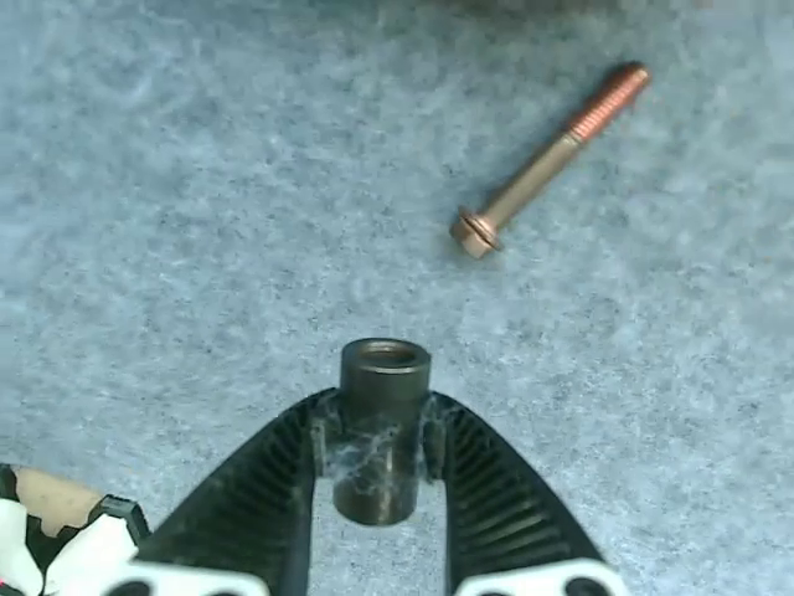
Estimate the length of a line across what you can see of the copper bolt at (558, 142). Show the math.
Real span ≈ 7.5 cm
Opposite edges: (462, 246), (633, 62)
Span in pixels = √((633 − 462)² + (246 − 62)²) = 251 px
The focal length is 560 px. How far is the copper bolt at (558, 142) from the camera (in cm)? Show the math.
Distance from the camera = focal length × real span / span in pixels = 560 × 7.5 / 251 = 16.7 cm
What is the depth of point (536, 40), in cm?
16.9
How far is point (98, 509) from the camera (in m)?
0.234
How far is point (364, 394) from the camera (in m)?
0.107
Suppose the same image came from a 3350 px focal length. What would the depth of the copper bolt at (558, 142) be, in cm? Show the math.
Distance from the camera = focal length × real span / span in pixels = 3350 × 7.5 / 251 = 100.1 cm
